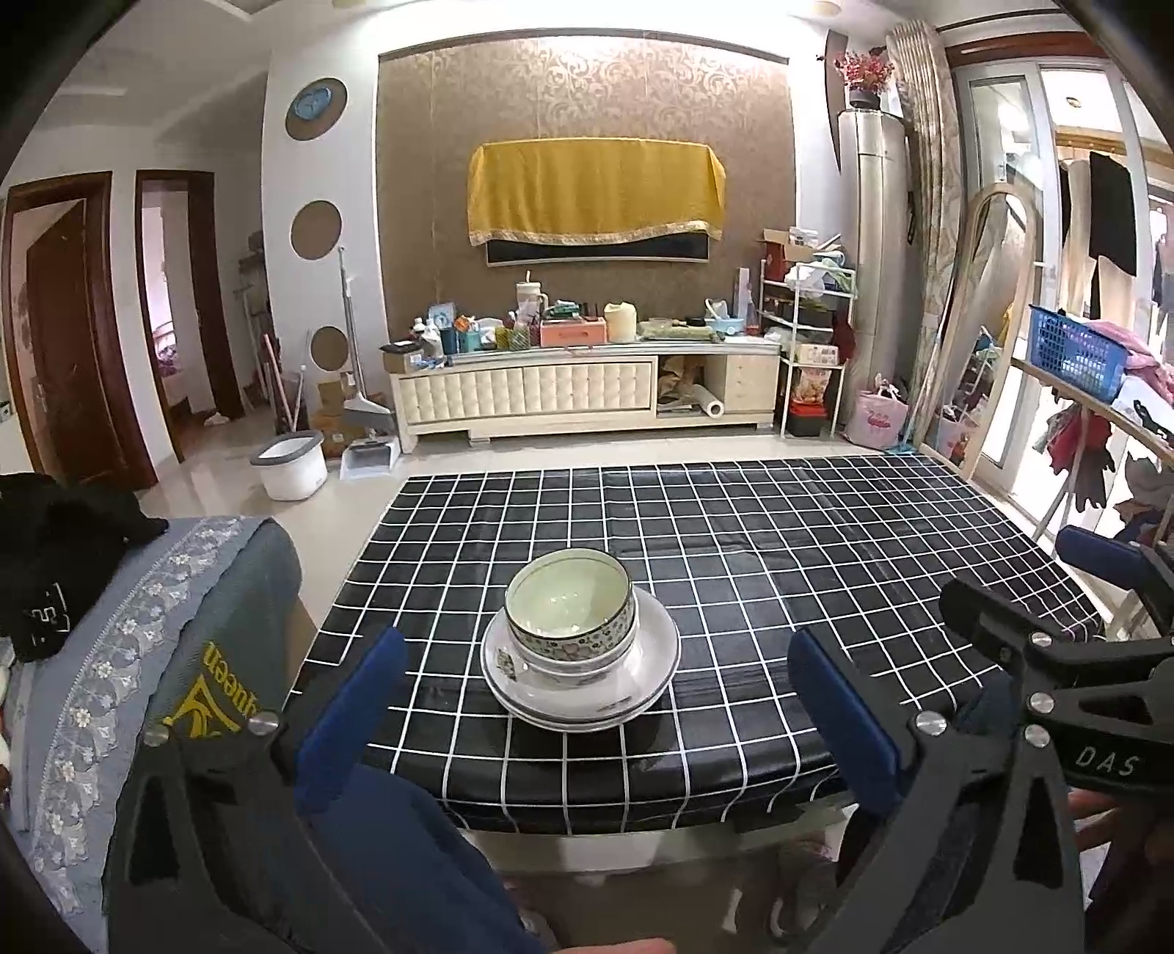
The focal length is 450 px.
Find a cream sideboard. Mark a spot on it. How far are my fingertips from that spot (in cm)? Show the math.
Where the fingertips would meet: pixel (593, 609), depth ~ 13.1 cm
Cream sideboard: pixel (540, 389), depth ~ 181.9 cm
Ahead = object depth - fingertip depth = 181.9 - 13.1 = 168.8 cm
Right of the fingertips ~ -22.3 cm
Down from the fingertips ~ -46.3 cm
Total distance = sqrt(ahead**2 + right**2 + down**2) = sqrt(168.8**2 + (-22.3)**2 + (-46.3)**2) = 176.4 cm
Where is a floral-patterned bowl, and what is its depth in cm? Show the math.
Pixel: (569, 604)
Edge pixels: (507, 617), (633, 594)
Apparent size = sqrt((633 - 507)**2 + (617 - 594)**2) = 128 px
Physical size ~ 9.9 cm
Depth = focal length * physical size / apparent size = 450 * 9.9 / 128 = 34.8 cm
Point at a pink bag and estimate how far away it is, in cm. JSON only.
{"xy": [878, 419], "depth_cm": 176.8}
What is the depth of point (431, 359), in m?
1.718
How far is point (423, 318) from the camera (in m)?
1.945
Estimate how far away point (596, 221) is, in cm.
171.8
